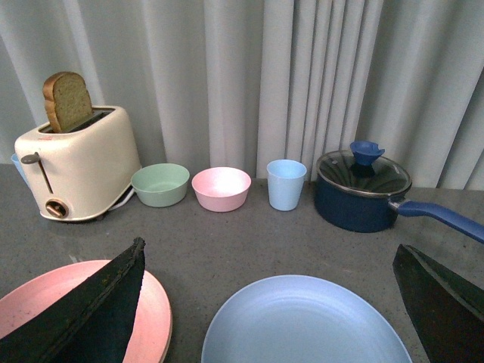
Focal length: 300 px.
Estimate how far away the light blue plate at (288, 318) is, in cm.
36.0
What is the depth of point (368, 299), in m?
0.41
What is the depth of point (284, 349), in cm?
34.7
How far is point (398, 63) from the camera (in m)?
0.57
